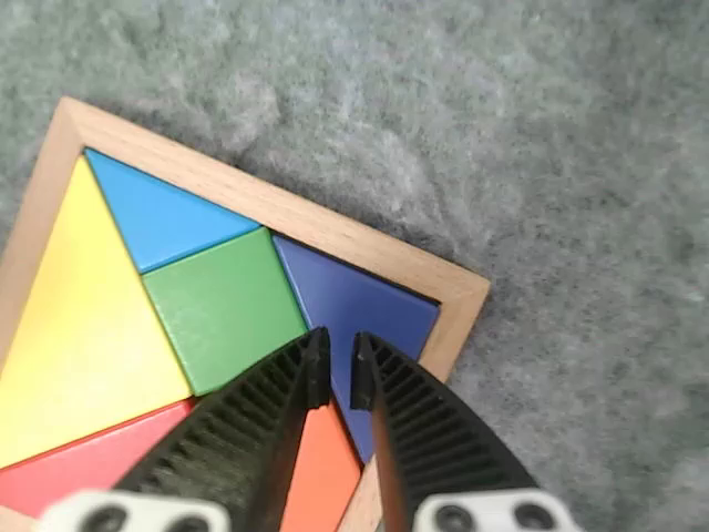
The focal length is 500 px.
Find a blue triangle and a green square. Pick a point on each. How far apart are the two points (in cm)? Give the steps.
Blue triangle: at (166, 224), depth: about 13.2 cm
Green square: at (225, 304), depth: about 13.4 cm
Difference in the image plane: about 2.6 cm
Depth difference = 13.4 - 13.2 = 0.2 cm
Distance = sqrt(difference in the image plane^2 + depth difference^2) = sqrt(2.6^2 + 0.2^2) = 2.6 cm
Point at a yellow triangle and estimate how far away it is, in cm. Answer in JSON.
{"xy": [92, 365], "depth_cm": 13.8}
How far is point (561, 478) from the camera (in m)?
0.150
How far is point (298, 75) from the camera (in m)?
0.136
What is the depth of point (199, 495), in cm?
7.7
